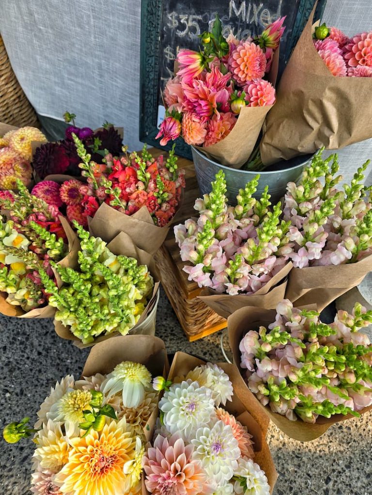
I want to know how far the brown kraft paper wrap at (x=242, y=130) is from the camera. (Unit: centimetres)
88.0
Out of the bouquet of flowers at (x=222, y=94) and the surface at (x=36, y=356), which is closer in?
bouquet of flowers at (x=222, y=94)
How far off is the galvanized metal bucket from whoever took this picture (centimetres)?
98.1
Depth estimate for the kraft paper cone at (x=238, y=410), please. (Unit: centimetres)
94.4
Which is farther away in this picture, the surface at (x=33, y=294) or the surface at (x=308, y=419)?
surface at (x=33, y=294)
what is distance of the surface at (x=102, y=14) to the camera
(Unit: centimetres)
140.0
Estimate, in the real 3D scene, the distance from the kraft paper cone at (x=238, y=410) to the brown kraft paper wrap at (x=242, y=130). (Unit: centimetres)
56.6
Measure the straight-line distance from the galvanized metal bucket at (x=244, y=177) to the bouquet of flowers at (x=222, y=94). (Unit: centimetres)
19.0
